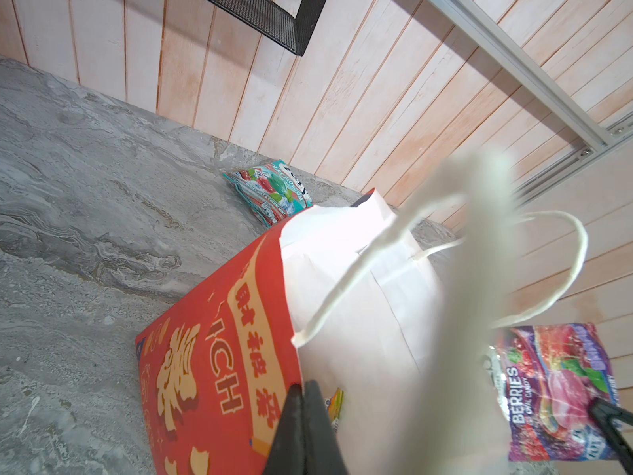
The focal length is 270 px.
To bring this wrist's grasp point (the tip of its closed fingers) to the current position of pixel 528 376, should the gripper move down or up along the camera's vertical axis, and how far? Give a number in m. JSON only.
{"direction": "down", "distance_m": 0.077}

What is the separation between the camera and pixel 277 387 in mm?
96

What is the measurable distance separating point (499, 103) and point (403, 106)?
0.21m

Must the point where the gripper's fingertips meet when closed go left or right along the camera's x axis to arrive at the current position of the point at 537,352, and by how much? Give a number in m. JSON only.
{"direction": "right", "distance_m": 0.237}

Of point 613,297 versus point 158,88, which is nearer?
point 158,88

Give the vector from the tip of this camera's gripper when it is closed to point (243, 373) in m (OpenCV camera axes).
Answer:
(-0.026, 0.001, 0.018)

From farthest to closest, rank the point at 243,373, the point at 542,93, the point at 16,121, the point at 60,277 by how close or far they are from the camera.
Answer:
the point at 542,93
the point at 16,121
the point at 60,277
the point at 243,373

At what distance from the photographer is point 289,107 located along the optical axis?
53.1 centimetres

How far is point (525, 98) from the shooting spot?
0.58 metres

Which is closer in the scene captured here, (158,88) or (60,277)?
(60,277)

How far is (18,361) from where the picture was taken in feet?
0.80

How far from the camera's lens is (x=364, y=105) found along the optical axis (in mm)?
551

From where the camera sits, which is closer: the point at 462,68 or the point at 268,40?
the point at 268,40

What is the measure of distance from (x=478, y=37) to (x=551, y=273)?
22.72 inches

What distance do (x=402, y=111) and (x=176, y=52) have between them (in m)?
0.43

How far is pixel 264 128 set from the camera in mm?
556

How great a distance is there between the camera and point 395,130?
0.60 m

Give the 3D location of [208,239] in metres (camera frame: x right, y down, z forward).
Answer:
(-0.176, 0.003, 0.420)

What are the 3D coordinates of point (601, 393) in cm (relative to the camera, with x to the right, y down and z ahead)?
(27.9, 14.3, 27.0)

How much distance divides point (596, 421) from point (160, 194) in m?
0.59

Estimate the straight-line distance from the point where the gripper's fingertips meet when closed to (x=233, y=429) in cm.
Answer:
4.5

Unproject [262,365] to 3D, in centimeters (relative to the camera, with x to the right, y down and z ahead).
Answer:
(-2.2, 4.7, 10.3)

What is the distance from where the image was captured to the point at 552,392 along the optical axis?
0.27m

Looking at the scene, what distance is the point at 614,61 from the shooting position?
0.54 meters

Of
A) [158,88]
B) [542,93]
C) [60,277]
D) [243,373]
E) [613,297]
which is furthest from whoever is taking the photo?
[613,297]

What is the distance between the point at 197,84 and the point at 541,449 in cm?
66.1

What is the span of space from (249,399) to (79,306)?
30.8cm
